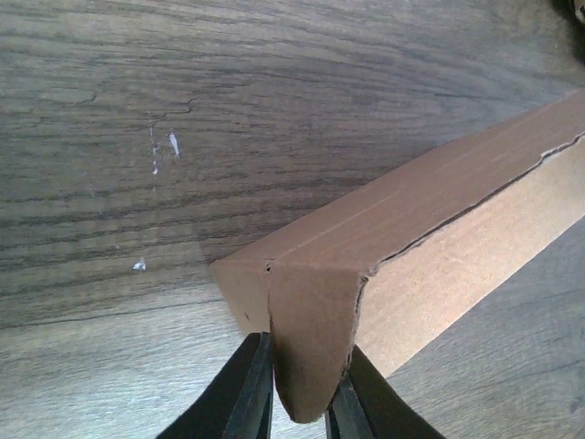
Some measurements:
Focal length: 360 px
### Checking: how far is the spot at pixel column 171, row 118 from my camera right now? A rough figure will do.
7 in, roughly.

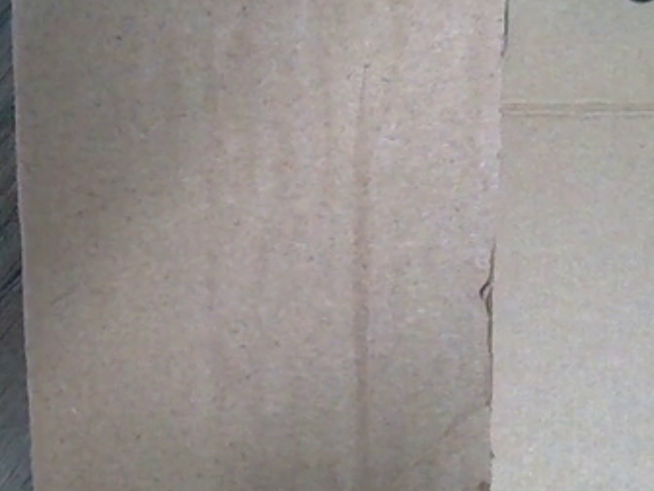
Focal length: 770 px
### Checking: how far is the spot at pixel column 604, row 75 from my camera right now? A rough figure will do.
7 in, roughly.

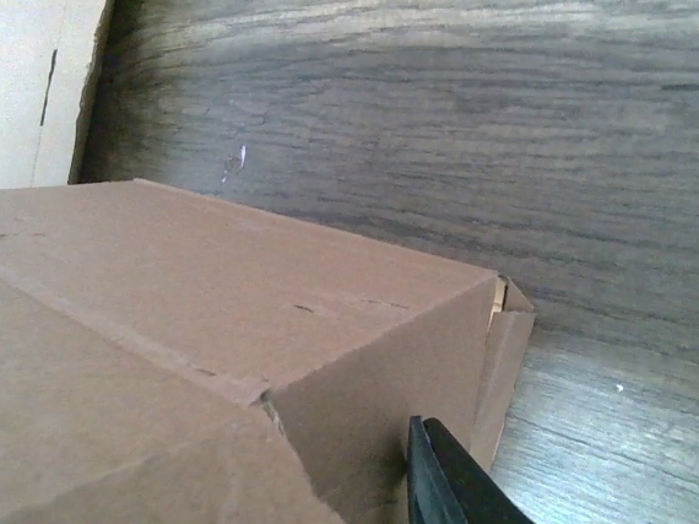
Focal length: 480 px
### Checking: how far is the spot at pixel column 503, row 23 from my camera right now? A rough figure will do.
8 in, roughly.

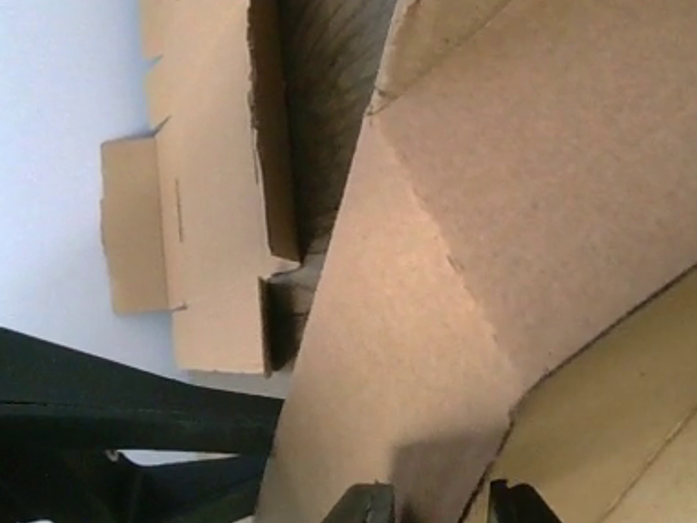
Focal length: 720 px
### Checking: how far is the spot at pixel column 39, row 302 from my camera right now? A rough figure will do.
29 in, roughly.

